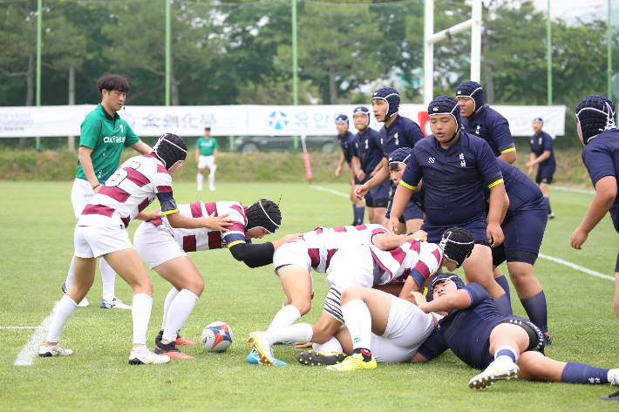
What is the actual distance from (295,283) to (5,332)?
8.67ft

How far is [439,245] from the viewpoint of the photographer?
29.5 ft

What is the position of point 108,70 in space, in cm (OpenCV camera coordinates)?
(-954, -641, 6012)

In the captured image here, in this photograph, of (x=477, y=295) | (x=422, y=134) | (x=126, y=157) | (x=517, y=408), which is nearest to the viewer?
(x=517, y=408)

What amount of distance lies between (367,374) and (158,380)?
1.31 m

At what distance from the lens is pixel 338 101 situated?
6072cm

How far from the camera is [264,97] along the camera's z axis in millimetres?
62750

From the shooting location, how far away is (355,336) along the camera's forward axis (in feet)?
26.9

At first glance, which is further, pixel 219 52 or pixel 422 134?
pixel 219 52

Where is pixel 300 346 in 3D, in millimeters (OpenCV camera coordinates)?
(-69, 1059, 9562)

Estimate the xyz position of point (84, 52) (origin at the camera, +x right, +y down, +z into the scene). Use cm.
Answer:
(-1066, -726, 5994)

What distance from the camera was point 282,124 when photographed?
172ft

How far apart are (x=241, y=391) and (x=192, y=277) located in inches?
81.2

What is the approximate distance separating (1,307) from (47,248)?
23.7 feet

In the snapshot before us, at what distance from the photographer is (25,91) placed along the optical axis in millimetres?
55344

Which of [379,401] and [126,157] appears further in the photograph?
[126,157]

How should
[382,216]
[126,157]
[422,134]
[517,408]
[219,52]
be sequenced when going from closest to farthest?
[517,408], [422,134], [382,216], [126,157], [219,52]

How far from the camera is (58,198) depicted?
3537 centimetres

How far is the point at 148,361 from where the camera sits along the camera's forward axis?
845 cm

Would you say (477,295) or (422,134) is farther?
(422,134)

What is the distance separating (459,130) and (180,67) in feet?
169

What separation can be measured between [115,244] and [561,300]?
19.8ft

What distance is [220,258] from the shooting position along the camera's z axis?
18.6m
